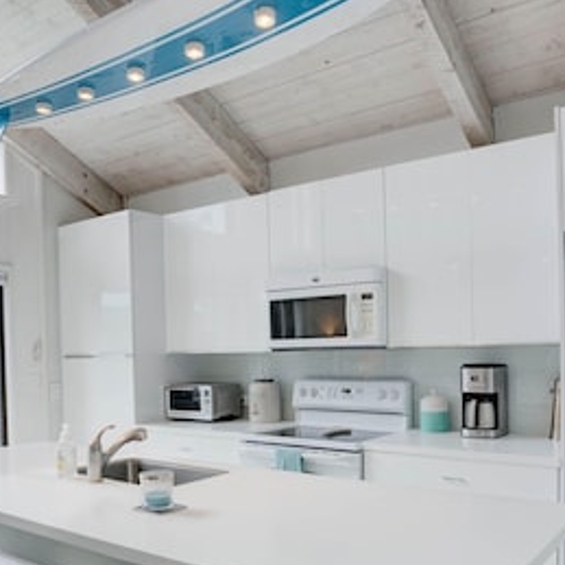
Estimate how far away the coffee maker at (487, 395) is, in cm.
320.1
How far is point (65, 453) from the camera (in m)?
2.303
